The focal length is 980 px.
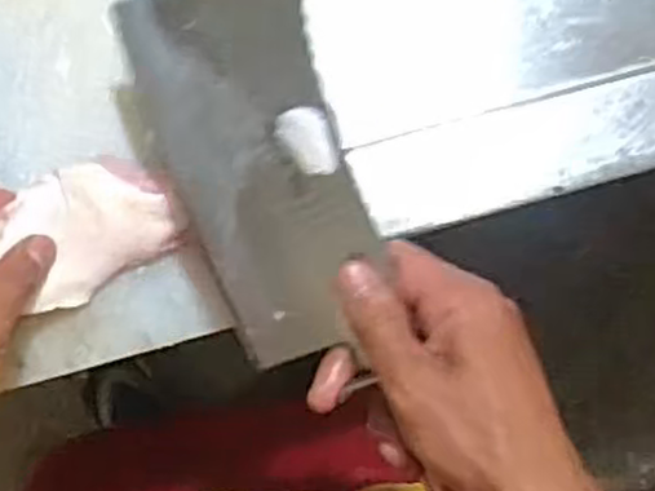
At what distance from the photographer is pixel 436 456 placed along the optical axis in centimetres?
38.3

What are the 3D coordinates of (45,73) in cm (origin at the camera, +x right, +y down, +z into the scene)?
(-13.8, -8.4, 48.7)

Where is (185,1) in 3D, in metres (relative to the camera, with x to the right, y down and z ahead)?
(-0.060, -0.103, 0.422)

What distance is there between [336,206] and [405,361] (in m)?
0.080

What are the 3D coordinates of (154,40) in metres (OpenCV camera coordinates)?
(-0.075, -0.089, 0.432)

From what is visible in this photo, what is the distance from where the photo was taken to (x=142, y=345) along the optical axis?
1.610 feet

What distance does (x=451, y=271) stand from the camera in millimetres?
410

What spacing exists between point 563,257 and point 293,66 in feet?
3.023

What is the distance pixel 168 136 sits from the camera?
0.445 metres

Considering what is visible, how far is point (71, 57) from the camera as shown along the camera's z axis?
488 millimetres

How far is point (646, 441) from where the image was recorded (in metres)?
1.255

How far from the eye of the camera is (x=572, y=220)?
127.1 centimetres

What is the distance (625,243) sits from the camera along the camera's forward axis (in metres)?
1.238

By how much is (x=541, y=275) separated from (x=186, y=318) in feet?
2.866

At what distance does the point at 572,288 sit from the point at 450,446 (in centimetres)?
94.0

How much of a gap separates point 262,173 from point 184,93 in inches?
1.93

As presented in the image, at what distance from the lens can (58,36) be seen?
487 millimetres

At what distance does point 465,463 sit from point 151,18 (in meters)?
0.230
